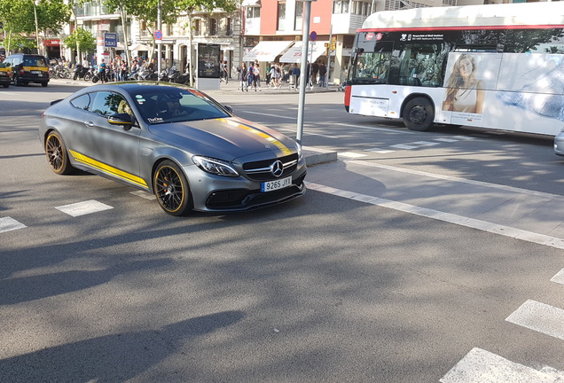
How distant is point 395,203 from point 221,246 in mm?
2943

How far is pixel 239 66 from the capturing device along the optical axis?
5238 centimetres

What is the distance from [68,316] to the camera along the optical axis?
12.8 feet

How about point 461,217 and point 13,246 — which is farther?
point 461,217

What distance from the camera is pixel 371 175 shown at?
29.5 feet

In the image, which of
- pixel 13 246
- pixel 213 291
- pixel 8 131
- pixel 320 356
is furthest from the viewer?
pixel 8 131

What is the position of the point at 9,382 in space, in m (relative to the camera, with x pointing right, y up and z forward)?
(-1.59, -1.11, 3.08)

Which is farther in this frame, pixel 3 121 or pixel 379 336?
pixel 3 121

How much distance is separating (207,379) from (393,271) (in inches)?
92.6

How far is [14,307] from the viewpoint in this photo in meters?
3.99

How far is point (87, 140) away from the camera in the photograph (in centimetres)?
725

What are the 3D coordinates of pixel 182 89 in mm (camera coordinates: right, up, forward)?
(-1411, 1436, 7461)

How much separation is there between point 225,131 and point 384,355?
3.87 meters

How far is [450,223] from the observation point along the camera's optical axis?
21.4 ft

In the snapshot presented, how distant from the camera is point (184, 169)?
5953mm

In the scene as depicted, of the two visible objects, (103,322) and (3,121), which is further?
(3,121)

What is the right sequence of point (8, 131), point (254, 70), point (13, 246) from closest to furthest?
point (13, 246) → point (8, 131) → point (254, 70)

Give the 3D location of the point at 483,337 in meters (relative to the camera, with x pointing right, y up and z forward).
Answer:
(1.45, -1.05, 3.79)

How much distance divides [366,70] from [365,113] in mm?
1311

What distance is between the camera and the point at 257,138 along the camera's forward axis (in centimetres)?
655

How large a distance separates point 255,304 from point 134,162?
3173 mm

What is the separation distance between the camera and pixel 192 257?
5.11 metres

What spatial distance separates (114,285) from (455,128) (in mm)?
14249
